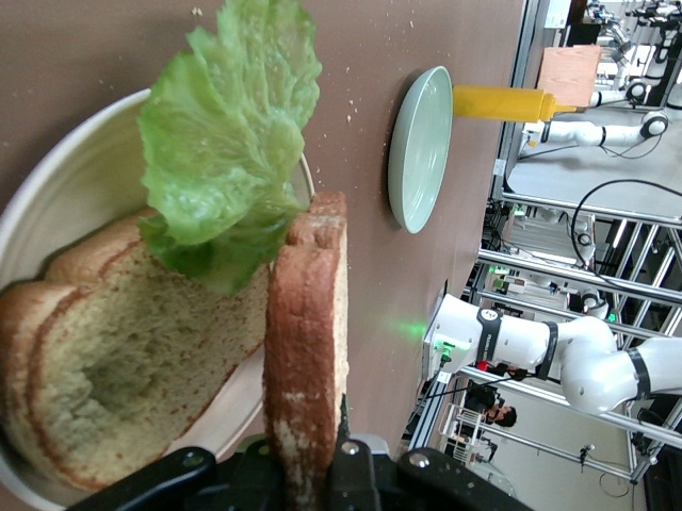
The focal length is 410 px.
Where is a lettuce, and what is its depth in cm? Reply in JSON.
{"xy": [226, 112], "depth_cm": 13.8}
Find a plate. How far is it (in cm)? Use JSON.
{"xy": [420, 141], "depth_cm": 53.1}
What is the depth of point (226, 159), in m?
0.145
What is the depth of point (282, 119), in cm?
16.0
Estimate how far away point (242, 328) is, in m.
0.208
